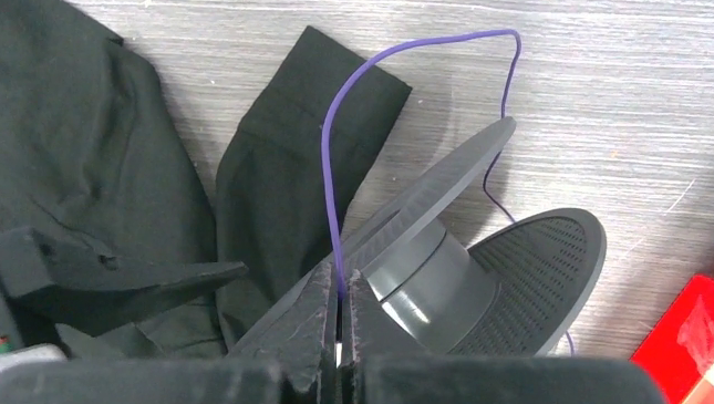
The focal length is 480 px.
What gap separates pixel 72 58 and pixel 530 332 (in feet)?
1.201

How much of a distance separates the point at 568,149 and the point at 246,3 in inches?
9.95

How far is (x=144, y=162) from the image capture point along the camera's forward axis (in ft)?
1.139

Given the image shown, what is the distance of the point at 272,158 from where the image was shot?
1.153 feet

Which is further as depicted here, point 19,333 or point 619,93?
point 619,93

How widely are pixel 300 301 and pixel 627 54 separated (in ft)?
1.034

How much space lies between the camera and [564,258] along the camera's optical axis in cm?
21.1

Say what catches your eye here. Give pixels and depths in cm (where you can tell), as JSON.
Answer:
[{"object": "cable", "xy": [327, 161]}, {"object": "grey spool", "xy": [441, 271], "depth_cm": 22.7}]

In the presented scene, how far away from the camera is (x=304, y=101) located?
342 millimetres

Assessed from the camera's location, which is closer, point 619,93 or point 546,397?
point 546,397

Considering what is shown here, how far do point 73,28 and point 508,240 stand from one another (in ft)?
1.138

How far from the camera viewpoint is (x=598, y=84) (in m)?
0.331

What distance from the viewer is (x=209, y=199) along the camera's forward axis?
367 mm

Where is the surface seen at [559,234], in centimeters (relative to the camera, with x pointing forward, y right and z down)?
(23.6, 10.0, 1.6)

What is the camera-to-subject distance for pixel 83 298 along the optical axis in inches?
6.49

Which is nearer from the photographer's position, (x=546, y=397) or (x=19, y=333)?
(x=546, y=397)

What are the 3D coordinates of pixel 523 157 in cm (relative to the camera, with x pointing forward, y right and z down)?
(34.1, 11.8, -3.1)

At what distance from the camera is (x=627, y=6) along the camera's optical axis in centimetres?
32.3
